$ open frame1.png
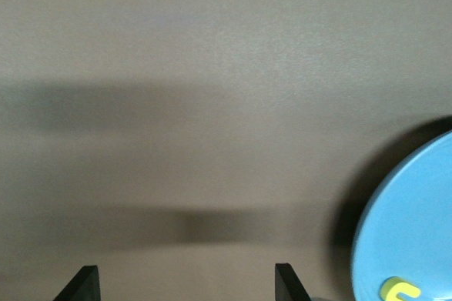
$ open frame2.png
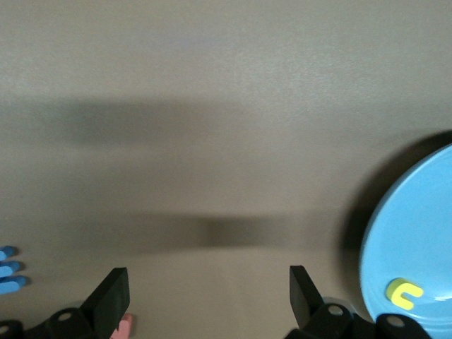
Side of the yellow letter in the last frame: right.
